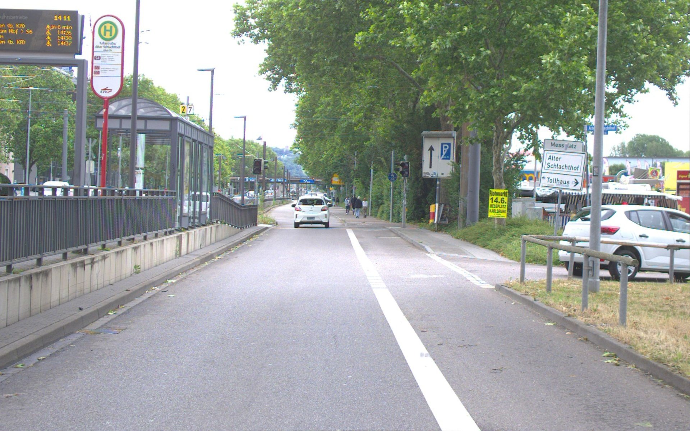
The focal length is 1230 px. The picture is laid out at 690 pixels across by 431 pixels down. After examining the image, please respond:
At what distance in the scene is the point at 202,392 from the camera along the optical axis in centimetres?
951

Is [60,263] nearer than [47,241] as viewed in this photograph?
No

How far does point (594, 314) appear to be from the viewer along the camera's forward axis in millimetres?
14838

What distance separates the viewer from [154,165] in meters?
27.3

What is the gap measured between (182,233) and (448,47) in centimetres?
1166

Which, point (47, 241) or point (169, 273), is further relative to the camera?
point (169, 273)

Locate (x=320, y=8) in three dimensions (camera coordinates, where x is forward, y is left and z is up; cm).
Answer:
(4988, 89, 816)

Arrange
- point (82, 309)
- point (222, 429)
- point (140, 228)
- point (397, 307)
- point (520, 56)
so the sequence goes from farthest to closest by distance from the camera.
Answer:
point (520, 56)
point (140, 228)
point (397, 307)
point (82, 309)
point (222, 429)

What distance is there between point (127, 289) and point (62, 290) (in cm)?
353

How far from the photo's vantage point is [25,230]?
13521mm

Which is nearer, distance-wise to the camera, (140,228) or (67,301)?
(67,301)

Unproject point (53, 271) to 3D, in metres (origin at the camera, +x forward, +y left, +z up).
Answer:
(14.29, 3.35, -0.70)

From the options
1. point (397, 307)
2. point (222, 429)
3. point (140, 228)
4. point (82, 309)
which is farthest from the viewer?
point (140, 228)

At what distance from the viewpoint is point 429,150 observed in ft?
207

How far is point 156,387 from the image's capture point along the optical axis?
989cm

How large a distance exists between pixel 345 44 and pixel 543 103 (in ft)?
54.6

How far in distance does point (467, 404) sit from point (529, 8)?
2844 cm

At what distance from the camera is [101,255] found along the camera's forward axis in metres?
17.7

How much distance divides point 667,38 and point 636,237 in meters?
18.2

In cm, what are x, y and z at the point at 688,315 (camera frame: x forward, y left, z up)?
(1524, -428, -129)

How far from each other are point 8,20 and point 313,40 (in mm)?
35698

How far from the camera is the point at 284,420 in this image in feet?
27.7

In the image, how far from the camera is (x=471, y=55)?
35.8 meters
